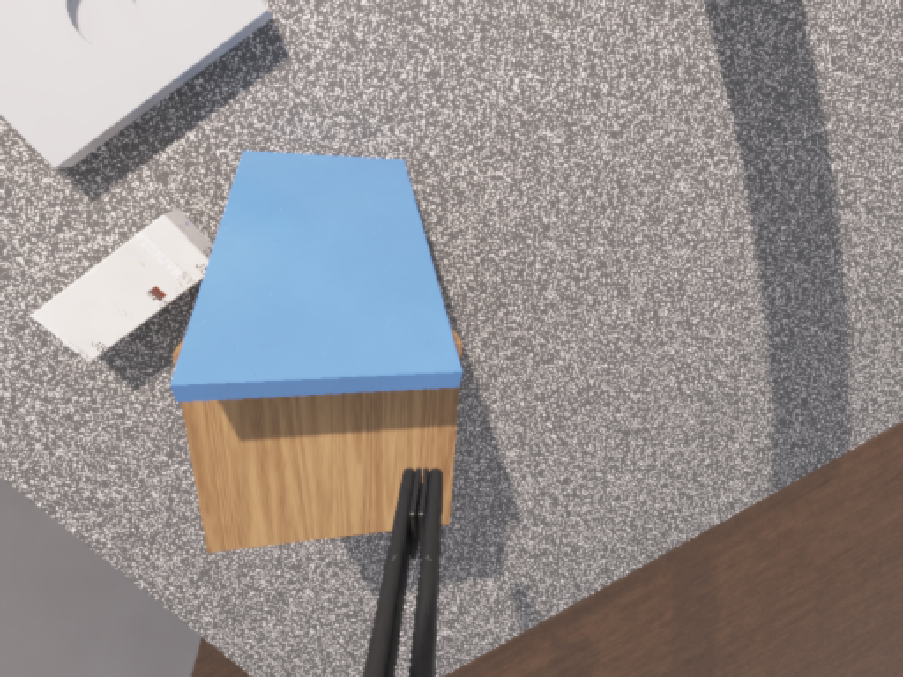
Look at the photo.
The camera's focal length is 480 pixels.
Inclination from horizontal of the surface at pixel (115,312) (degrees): 0
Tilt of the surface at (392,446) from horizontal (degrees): 0
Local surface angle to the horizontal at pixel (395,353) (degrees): 69
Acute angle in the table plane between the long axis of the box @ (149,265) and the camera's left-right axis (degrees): 34
